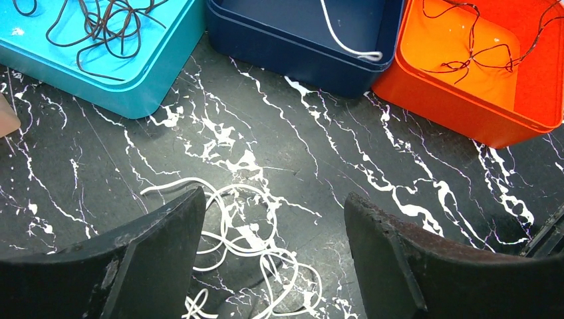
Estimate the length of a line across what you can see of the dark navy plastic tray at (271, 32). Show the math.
True size ~ 18.0 cm
Edge pixels: (215, 48), (395, 48)
Size in pixels = 395 - 215 = 180 px
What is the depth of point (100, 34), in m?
0.28
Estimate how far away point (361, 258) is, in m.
0.12
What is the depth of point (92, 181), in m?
0.25
